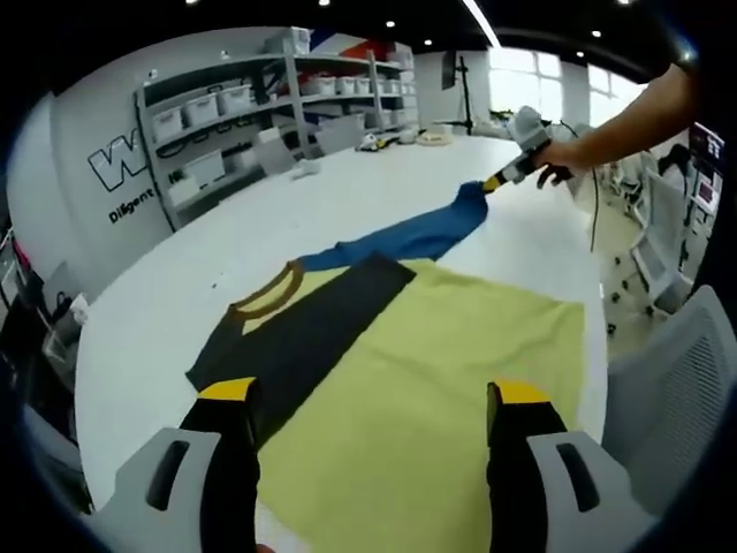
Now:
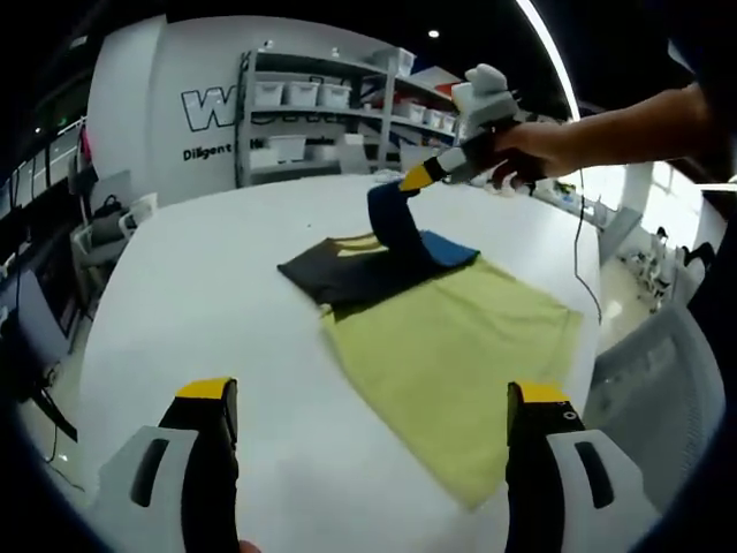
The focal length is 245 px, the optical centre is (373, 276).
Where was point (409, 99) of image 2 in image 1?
[316, 75]
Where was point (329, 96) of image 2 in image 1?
[230, 101]
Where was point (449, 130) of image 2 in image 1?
[367, 92]
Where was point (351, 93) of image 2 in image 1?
[255, 89]
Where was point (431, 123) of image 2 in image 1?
[345, 91]
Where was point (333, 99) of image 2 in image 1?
[235, 103]
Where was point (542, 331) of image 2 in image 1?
[536, 367]
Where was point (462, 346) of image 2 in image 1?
[420, 451]
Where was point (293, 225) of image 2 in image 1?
[198, 291]
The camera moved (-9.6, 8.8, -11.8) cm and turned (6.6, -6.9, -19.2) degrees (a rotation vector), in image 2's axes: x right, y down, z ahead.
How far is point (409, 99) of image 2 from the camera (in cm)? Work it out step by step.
Match in image 1: (316, 75)
Lens distortion: too large to triangulate
Estimated depth ~ 301.9 cm
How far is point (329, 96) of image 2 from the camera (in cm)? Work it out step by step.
Match in image 1: (230, 101)
Lens distortion: too large to triangulate
Estimated depth ~ 182.2 cm
